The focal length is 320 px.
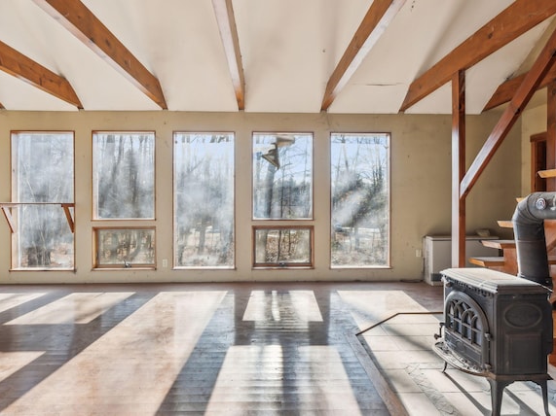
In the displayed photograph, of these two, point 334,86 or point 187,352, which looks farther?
point 334,86

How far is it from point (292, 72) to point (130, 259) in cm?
375

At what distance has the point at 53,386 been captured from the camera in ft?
7.34

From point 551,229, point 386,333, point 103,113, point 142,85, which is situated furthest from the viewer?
point 103,113

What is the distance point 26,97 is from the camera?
4687mm

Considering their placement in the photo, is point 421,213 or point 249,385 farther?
point 421,213

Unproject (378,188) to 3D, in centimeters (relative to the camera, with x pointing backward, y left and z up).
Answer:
(-517, -165, 33)

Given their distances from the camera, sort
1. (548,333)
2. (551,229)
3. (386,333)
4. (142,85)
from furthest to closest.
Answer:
(142,85) → (386,333) → (551,229) → (548,333)

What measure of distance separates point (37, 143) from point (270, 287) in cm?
428

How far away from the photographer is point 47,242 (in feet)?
16.4

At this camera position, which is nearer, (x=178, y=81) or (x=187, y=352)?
(x=187, y=352)

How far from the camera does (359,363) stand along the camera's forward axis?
2.53 metres

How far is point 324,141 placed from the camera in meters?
5.06

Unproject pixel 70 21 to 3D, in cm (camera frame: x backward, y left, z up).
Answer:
(-265, 173, 156)

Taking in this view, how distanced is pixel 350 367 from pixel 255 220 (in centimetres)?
294

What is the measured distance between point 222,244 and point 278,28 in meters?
3.15

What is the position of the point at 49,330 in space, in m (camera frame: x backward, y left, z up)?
(-3.17, 2.28, -1.23)

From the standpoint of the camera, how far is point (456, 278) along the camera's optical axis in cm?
219

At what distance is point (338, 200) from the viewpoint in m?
5.12

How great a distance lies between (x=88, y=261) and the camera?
4956 mm

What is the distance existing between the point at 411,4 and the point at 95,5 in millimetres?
3269

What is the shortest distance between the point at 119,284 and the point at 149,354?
8.53 feet

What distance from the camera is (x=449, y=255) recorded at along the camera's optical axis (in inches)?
190
